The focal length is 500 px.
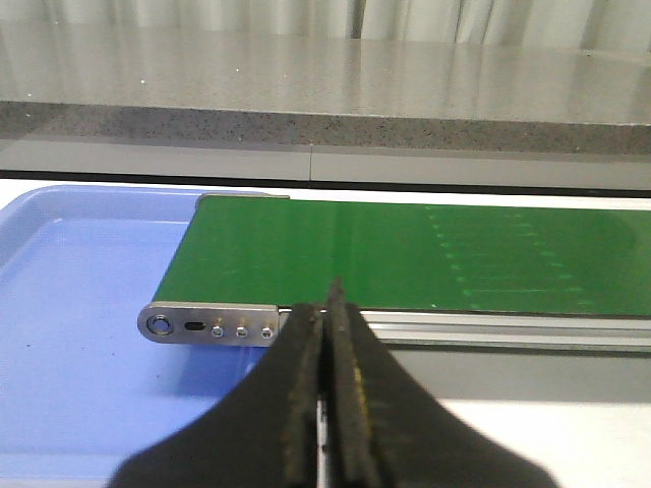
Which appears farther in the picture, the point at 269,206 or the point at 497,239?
the point at 269,206

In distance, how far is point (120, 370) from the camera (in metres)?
0.337

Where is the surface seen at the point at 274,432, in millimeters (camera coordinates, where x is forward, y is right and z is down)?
(65, -7, 27)

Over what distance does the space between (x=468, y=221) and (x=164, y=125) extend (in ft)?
1.192

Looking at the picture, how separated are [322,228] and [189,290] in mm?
122

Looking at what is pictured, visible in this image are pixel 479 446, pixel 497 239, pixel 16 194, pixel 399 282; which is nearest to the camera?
pixel 479 446

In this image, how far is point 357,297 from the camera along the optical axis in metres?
0.314

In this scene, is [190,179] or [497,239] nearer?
[497,239]

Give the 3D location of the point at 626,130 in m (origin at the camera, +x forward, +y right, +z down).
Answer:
(0.592, 0.353, -0.107)

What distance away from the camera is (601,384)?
1.158ft

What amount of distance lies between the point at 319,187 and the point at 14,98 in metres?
0.365

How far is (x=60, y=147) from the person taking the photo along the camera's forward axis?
0.596 meters

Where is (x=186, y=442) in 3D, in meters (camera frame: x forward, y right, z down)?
(0.063, -0.017, 0.028)

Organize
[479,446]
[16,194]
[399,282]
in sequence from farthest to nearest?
[16,194], [399,282], [479,446]

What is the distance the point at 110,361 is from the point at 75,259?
14.7 cm

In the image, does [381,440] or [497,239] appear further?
[497,239]

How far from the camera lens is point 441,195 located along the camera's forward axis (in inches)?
24.70

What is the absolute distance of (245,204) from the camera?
420mm

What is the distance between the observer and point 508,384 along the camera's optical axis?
1.146ft

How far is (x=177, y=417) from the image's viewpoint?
1.008 ft

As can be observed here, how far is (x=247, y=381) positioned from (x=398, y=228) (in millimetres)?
326

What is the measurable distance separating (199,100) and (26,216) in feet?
0.743

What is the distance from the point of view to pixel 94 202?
1.681 feet
